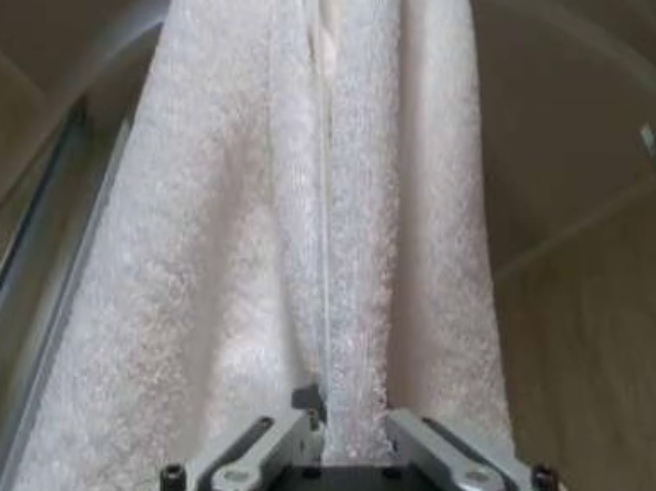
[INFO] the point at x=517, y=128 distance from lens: 99.5 centimetres.
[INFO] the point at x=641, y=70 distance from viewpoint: 50.5 centimetres.
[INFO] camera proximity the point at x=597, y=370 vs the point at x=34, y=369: The point at x=34, y=369.
